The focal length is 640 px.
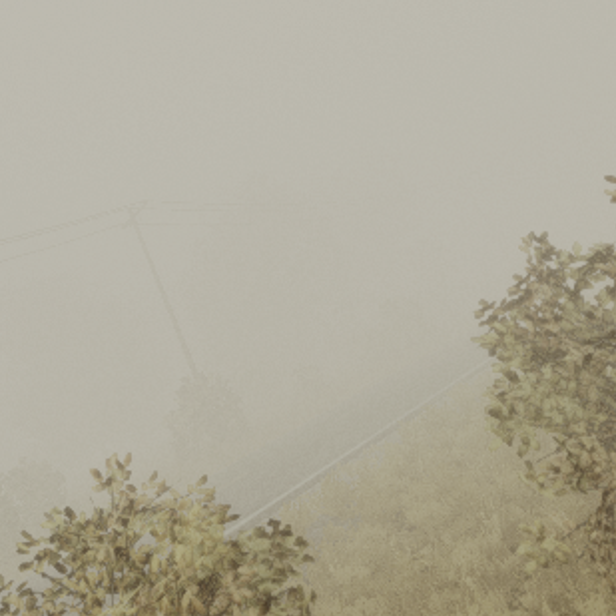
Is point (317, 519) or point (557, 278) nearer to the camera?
point (557, 278)

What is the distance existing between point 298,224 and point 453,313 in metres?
15.7

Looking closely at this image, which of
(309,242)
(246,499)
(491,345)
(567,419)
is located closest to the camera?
(567,419)

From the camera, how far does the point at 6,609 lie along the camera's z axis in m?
4.59

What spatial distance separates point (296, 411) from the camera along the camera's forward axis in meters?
30.0

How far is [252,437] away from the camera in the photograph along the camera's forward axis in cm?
2682

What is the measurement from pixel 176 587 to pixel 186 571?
113mm

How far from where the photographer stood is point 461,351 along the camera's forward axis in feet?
85.6

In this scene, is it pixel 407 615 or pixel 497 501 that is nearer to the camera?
pixel 407 615

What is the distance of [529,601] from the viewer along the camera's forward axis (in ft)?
19.9

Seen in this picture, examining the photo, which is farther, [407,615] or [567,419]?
[407,615]

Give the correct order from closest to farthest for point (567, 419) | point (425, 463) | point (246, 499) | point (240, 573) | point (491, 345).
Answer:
point (240, 573)
point (567, 419)
point (491, 345)
point (425, 463)
point (246, 499)
